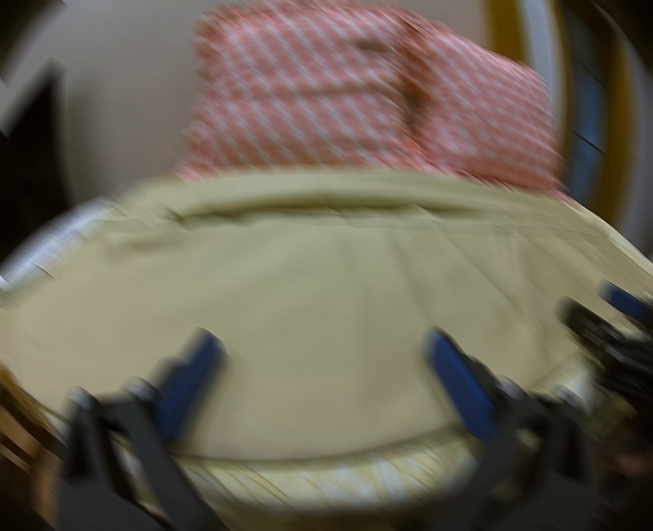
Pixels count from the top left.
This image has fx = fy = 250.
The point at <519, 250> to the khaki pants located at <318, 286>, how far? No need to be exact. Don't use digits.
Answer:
Twenty centimetres
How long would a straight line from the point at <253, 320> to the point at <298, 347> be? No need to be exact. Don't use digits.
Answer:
Three centimetres
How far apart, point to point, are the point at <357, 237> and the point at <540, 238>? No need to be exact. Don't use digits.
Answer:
Twenty-three centimetres
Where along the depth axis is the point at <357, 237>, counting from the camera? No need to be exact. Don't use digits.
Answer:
Twenty-one centimetres
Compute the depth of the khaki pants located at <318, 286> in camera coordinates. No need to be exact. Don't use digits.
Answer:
Fifteen centimetres
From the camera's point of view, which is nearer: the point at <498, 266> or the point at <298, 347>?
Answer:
The point at <298, 347>
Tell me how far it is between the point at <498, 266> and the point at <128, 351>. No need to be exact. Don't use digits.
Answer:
Twenty-seven centimetres
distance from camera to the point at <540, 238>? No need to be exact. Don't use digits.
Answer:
Twenty-two centimetres
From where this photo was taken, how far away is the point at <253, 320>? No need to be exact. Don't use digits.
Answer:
Thirteen centimetres
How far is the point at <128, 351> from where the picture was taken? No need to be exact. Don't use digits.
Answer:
Ten centimetres
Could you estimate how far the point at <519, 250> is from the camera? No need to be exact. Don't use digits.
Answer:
Nineteen centimetres
